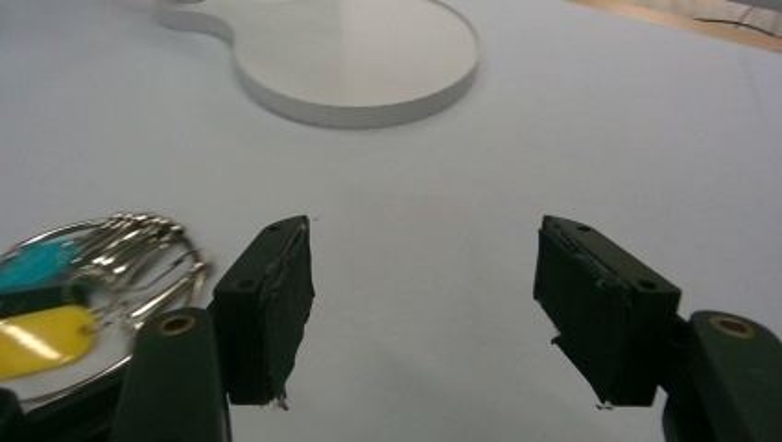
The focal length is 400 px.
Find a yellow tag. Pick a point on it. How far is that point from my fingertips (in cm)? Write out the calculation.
Where the fingertips would meet: at (422, 244), depth ~ 11.2 cm
Yellow tag: at (47, 337), depth ~ 15.1 cm
Forward = object depth - fingertip depth = 15.1 - 11.2 = 3.9 cm
Right of the fingertips ~ -13.9 cm
Down from the fingertips ~ 3.8 cm
Straight-line distance = sqrt(forward**2 + right**2 + down**2) = sqrt(3.9**2 + (-13.9)**2 + 3.8**2) = 14.9 cm
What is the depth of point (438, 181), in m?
0.215
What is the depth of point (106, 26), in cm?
30.7
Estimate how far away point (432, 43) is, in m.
0.280
